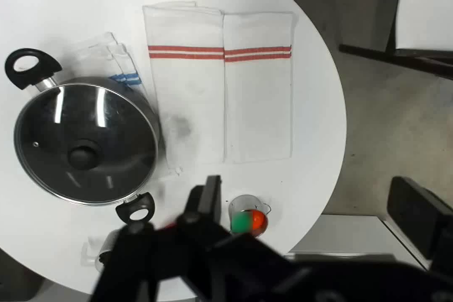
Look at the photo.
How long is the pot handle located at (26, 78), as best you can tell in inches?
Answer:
3.1
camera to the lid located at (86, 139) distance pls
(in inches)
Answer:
21.4
